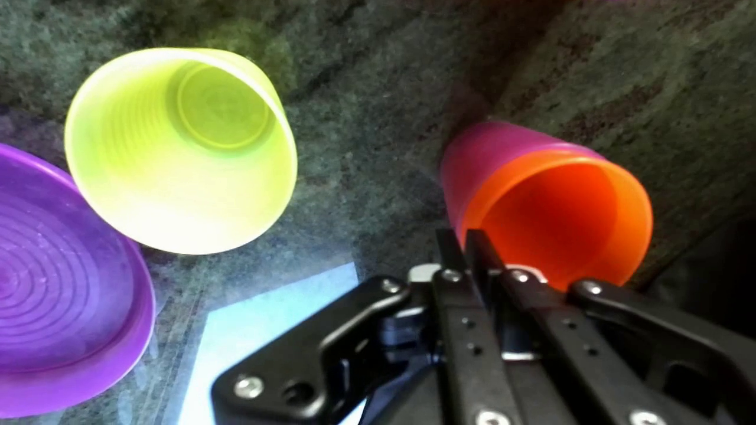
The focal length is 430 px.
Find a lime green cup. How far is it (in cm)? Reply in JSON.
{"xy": [182, 151], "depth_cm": 22.2}
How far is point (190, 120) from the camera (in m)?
0.227
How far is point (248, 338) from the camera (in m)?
0.301
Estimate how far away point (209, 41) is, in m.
0.213
